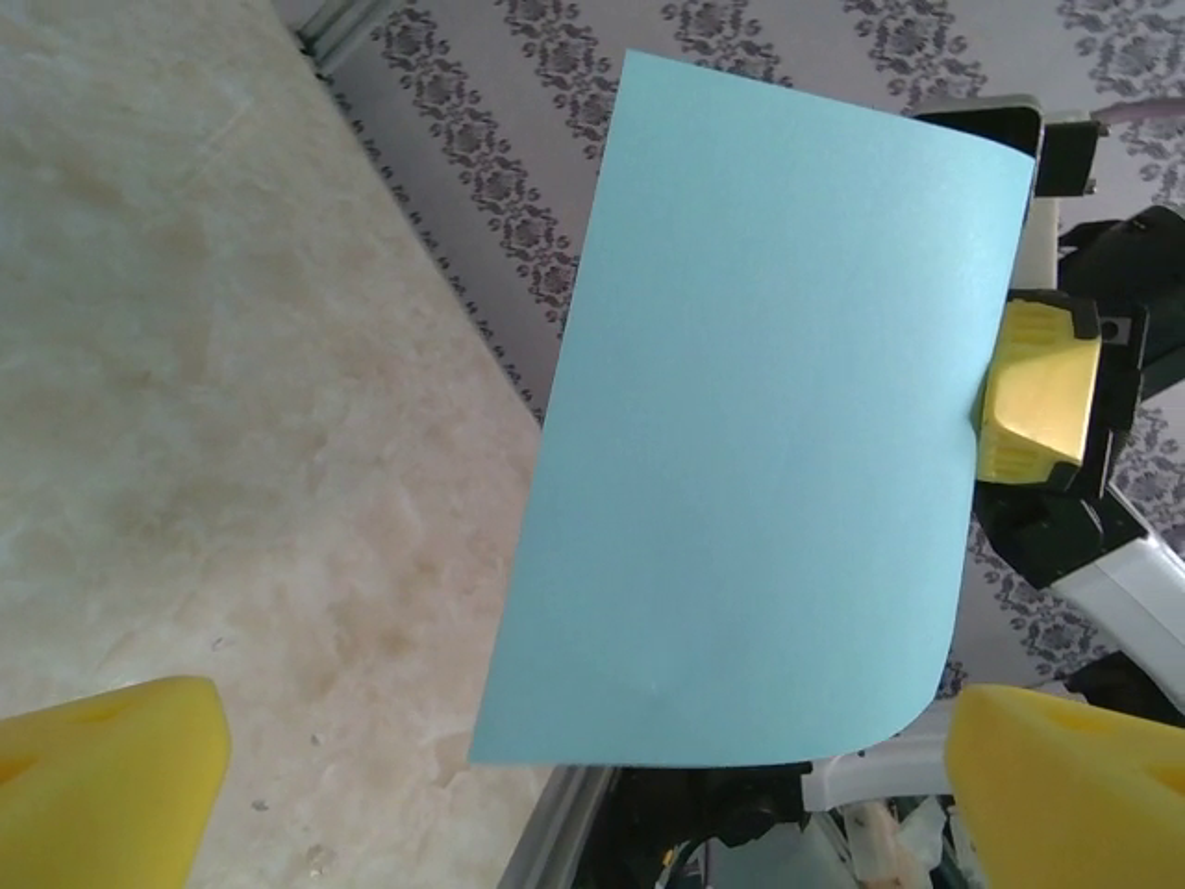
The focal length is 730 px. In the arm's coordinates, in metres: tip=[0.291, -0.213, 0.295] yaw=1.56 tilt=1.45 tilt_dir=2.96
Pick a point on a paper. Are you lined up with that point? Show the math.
Paper: pixel (726, 582)
Spot straight below the gripper: left of the picture
Offset right in the picture ≈ 0.038 m
Offset up in the picture ≈ 0.047 m
Picture right, in the arm's axes = (cos(yaw), sin(yaw)) = (cos(1.56), sin(1.56)) = (0.011, 1.000)
Picture up, in the arm's axes = (-sin(yaw), cos(yaw)) = (-1.000, 0.011)
Move = offset right × picture right + offset up × picture up = 0.038 × (0.011, 1.000) + 0.047 × (-1.000, 0.011) = (-0.047, 0.039) m
New position = tip + move = (0.291, -0.213) + (-0.047, 0.039) = (0.244, -0.174) m
Distance to move = √((-0.047)² + 0.039²) = 0.061 m
Lined up (within 0.02 m)? 0.061 ≥ 0.02, so no
